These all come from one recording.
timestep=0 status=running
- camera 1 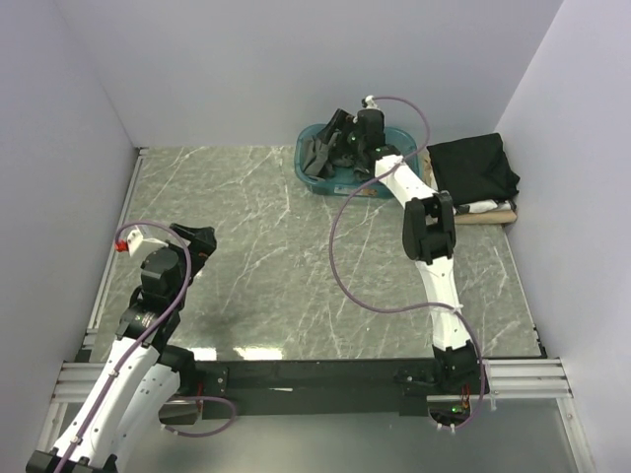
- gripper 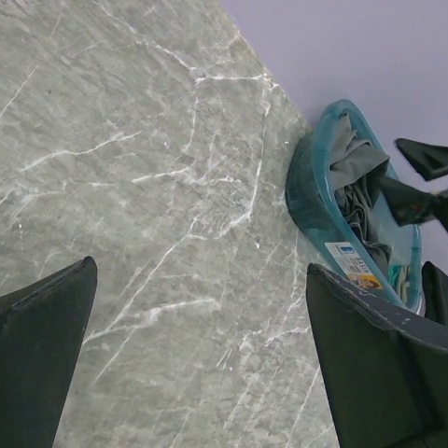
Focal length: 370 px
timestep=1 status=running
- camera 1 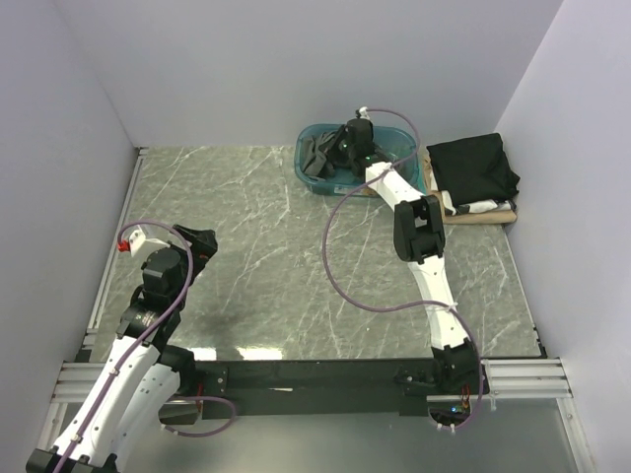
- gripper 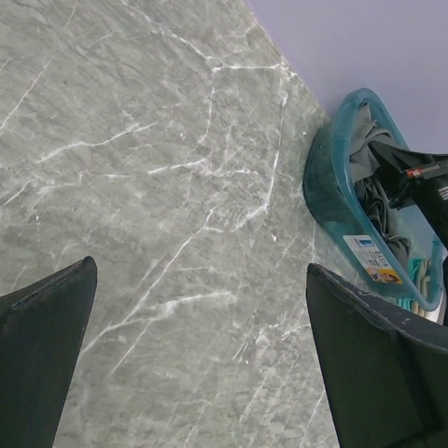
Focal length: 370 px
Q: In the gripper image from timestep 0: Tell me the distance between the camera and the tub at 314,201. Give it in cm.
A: 50.3 cm.
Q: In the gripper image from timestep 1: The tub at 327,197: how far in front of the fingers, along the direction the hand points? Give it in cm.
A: 27.3 cm.
